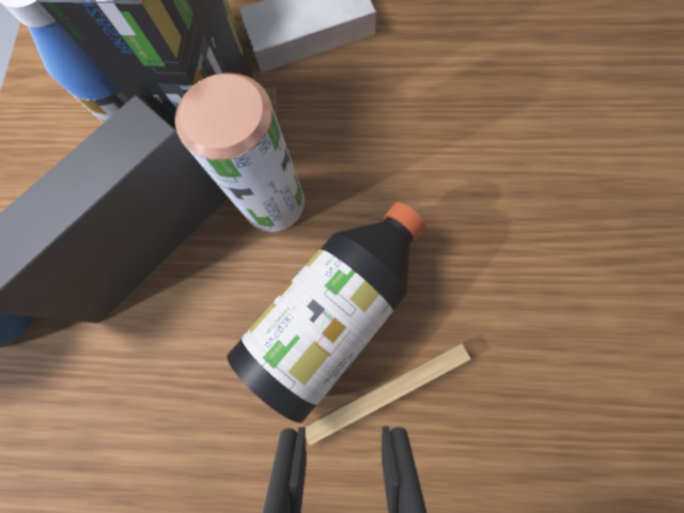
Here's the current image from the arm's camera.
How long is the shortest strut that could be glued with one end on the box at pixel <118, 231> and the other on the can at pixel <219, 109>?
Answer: 1.4 centimeters
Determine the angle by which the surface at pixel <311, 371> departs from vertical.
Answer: 56°
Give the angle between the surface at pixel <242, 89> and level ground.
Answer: 0°
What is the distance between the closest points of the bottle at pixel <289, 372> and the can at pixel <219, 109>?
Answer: 4.1 centimeters
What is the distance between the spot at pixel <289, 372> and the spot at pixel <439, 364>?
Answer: 11.7 centimeters
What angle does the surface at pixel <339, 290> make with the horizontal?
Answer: 0°
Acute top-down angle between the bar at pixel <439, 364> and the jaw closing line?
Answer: 26°
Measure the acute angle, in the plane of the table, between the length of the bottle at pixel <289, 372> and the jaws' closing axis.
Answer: 49°
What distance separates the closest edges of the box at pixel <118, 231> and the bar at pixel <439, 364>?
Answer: 17.9 centimeters
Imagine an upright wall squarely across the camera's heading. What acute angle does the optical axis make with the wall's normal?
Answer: 76°
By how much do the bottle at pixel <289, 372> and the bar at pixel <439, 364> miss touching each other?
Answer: 1.2 centimeters
